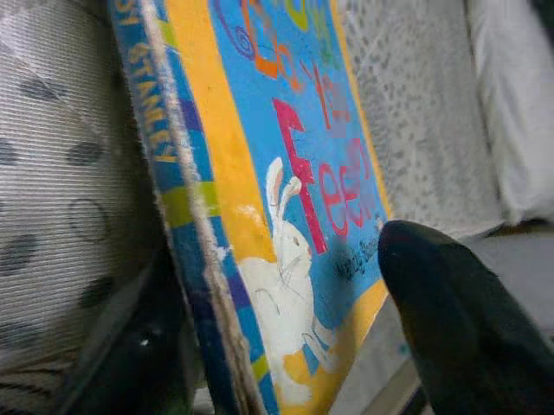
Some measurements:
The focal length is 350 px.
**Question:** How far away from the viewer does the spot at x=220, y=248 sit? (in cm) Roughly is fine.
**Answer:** 7 centimeters

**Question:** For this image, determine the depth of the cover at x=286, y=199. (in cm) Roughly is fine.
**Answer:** 10 centimeters

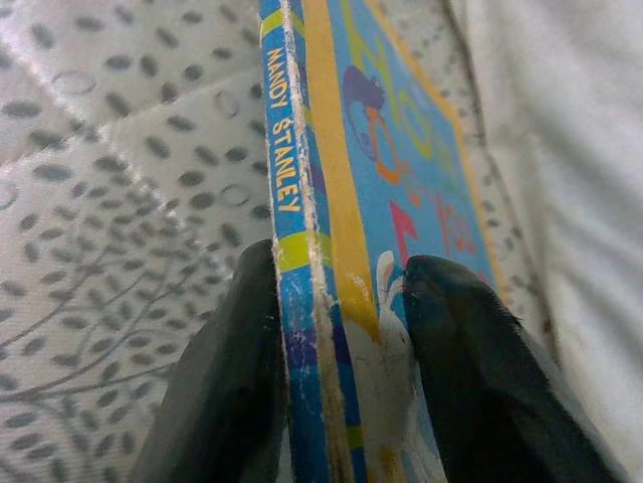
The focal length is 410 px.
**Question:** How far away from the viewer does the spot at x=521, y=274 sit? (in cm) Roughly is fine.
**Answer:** 24 centimeters

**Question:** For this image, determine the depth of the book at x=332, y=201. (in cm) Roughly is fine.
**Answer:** 8 centimeters

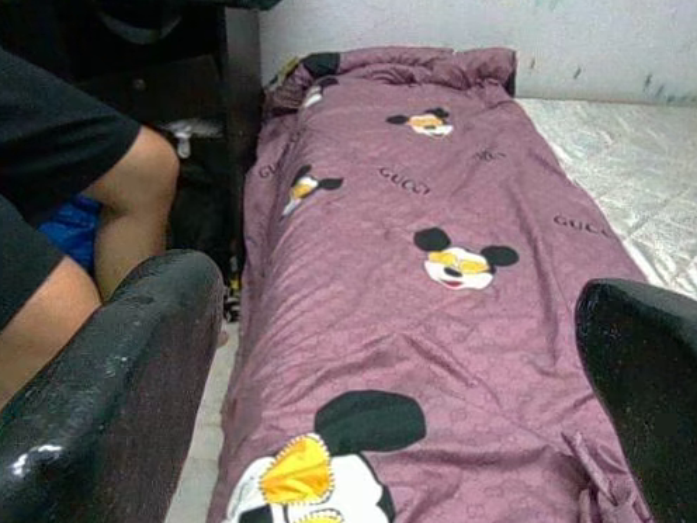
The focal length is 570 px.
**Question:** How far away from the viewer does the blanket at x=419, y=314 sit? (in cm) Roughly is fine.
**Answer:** 65 centimeters

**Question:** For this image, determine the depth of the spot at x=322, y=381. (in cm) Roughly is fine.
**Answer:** 57 centimeters

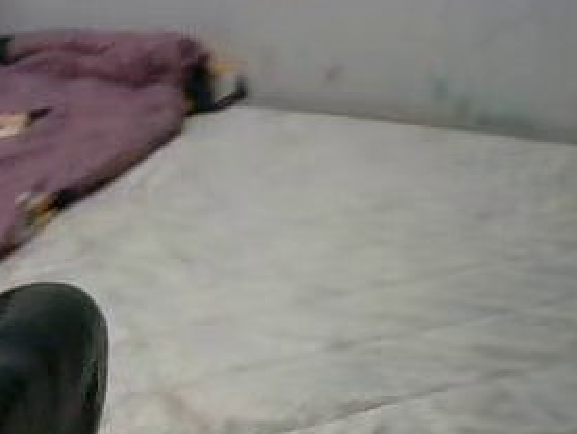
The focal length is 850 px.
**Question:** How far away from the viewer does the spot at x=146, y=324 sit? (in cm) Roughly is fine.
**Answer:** 84 centimeters

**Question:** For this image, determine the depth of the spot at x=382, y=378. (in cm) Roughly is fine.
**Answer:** 75 centimeters

